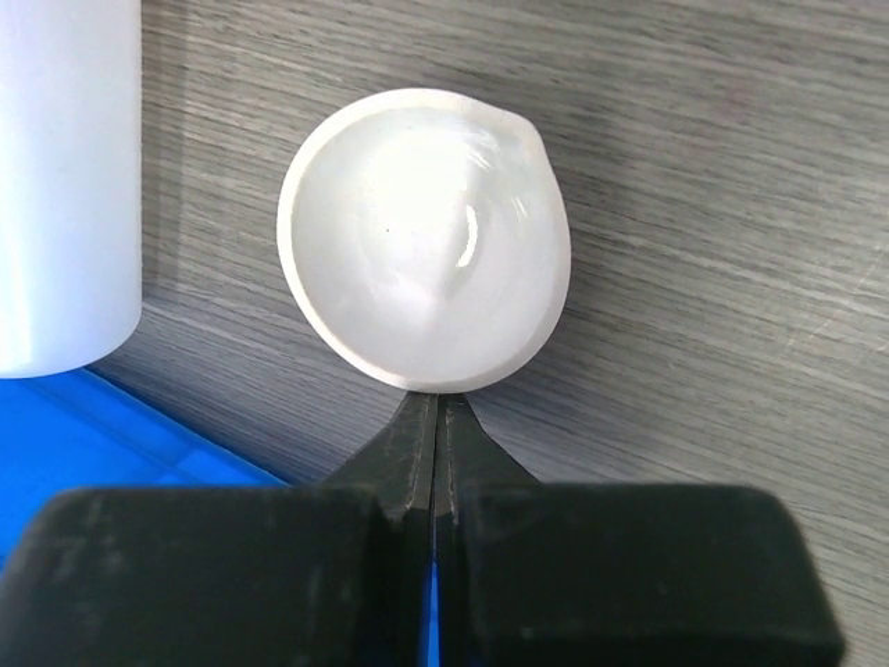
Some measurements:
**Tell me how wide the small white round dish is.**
6.4 centimeters.

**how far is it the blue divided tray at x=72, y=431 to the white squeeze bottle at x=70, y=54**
12.4 centimeters.

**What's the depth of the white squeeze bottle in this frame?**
11.2 centimeters.

